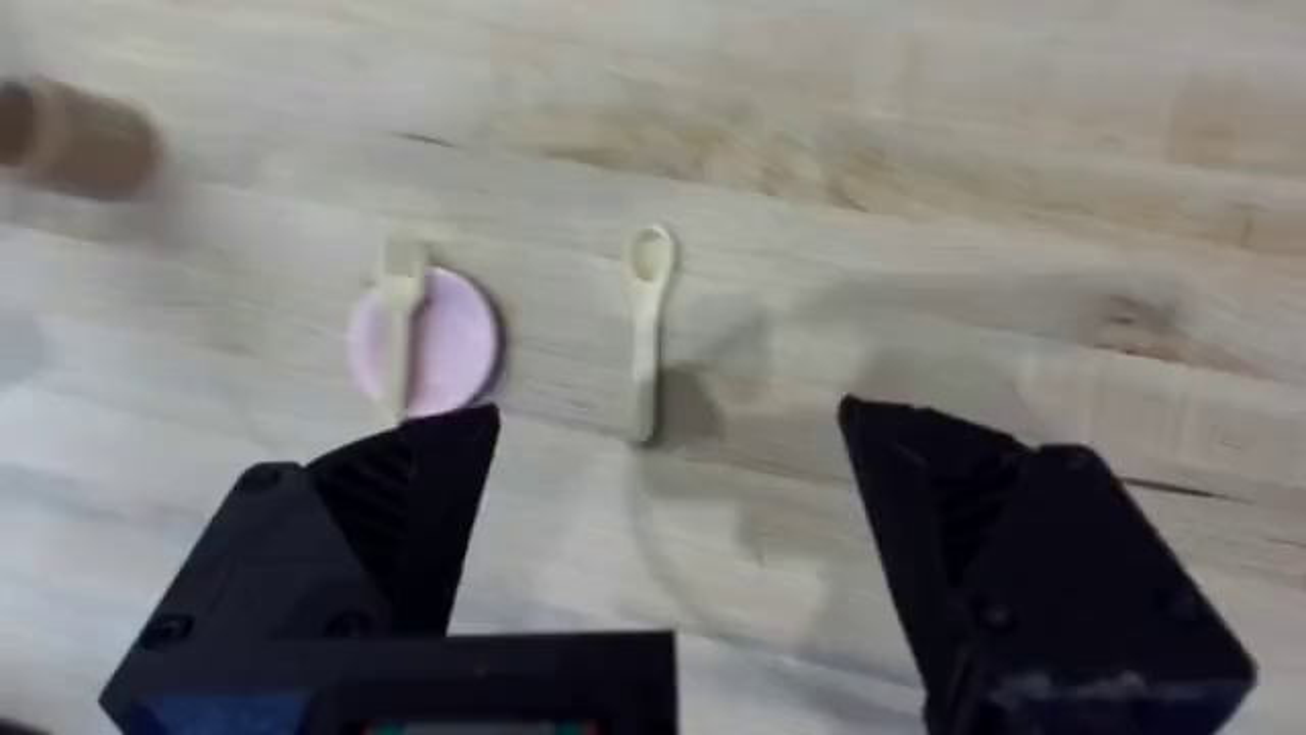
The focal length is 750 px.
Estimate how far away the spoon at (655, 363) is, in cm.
38.4
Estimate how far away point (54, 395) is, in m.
0.436
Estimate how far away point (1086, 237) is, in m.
0.351
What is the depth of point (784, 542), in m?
0.373
